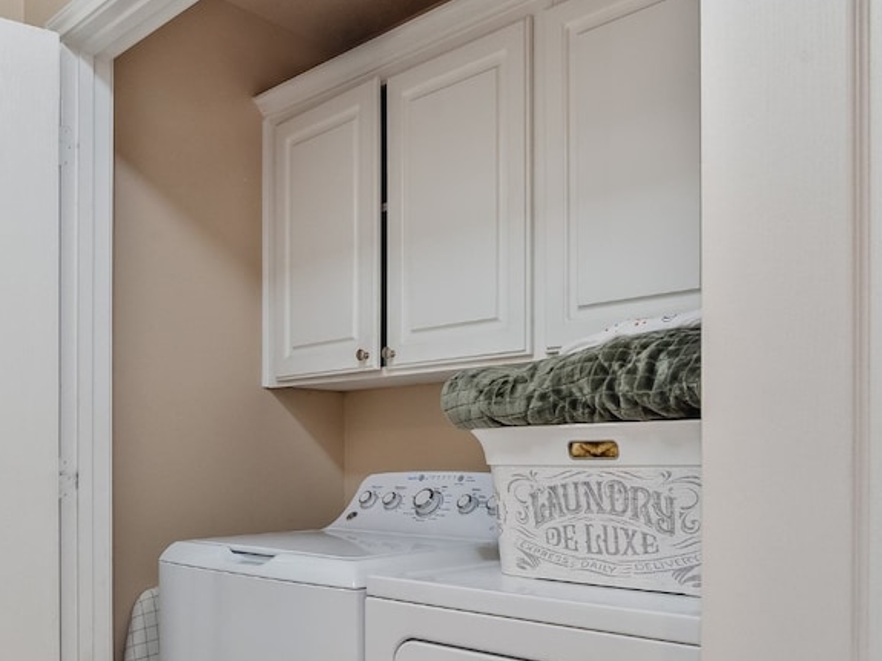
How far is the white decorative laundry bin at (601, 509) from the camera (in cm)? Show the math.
Opposite edges: (496, 509), (702, 509)
Physical size: about 31.4 cm
Apparent size = 702 - 496 = 206 px
Focal length: about 860 px
Depth = focal length * physical size / apparent size = 860 * 31.4 / 206 = 131.1 cm
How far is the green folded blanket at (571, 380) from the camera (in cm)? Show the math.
Opposite edges: (442, 387), (700, 374)
Physical size: about 38.0 cm
Apparent size = sqrt((700 - 442)^2 + (387 - 374)^2) = 258 px
Depth = focal length * physical size / apparent size = 860 * 38.0 / 258 = 126.7 cm
